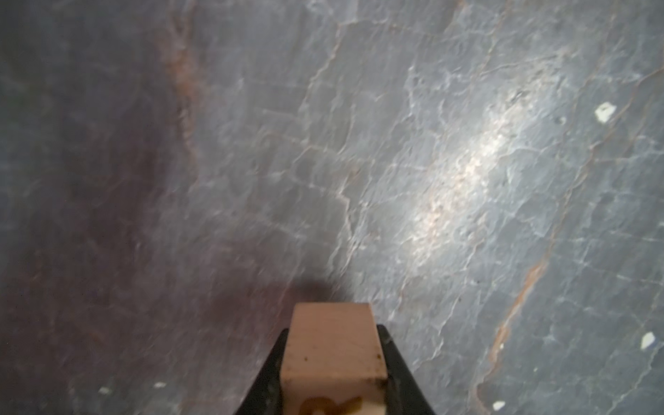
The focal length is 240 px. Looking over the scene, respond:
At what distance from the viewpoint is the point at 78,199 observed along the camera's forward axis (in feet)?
0.33

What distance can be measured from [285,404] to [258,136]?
86mm

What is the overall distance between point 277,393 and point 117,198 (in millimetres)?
97

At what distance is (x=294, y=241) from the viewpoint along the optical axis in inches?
4.18

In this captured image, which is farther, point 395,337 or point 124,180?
point 395,337

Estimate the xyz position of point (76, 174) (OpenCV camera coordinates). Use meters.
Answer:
(-0.105, -0.013, 0.097)

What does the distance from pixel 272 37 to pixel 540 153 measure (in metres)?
0.12

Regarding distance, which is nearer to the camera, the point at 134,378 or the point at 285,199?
the point at 285,199

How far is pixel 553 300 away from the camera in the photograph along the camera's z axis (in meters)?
0.12

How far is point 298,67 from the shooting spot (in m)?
0.09

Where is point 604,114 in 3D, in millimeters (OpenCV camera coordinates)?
(108, -35, 94)

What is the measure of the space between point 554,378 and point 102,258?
234mm

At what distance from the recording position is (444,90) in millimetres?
91

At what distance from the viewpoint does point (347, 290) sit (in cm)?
11.3

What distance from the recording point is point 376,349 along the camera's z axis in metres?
0.08

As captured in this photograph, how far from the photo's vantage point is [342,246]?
0.351 feet

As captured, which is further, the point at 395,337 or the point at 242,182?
the point at 395,337

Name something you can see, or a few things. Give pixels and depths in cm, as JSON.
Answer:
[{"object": "light-wood letter block", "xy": [332, 347], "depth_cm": 7.7}]
